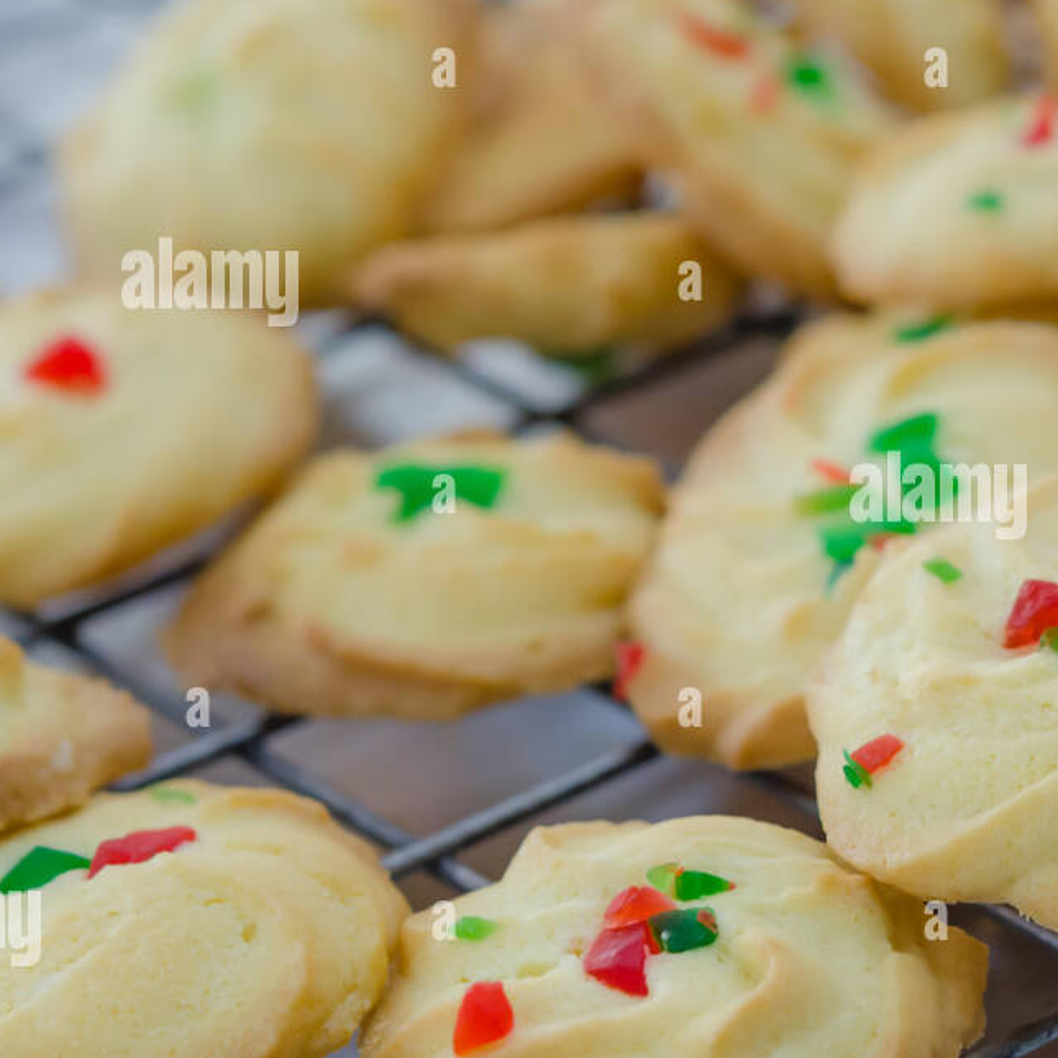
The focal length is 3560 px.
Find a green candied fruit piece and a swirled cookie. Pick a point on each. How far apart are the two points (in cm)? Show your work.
Green candied fruit piece: pixel (427, 483), depth ≈ 39.1 cm
Swirled cookie: pixel (676, 1004), depth ≈ 31.9 cm
Gap in the image plane ≈ 5.9 cm
Depth gap = 39.1 - 31.9 = 7.2 cm
Straight-line distance = √(gap in the image plane² + depth gap²) = √(5.9² + 7.2²) = 9.3 cm
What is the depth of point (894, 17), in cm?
44.4
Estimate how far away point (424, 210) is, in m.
0.441
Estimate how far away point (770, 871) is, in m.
0.332
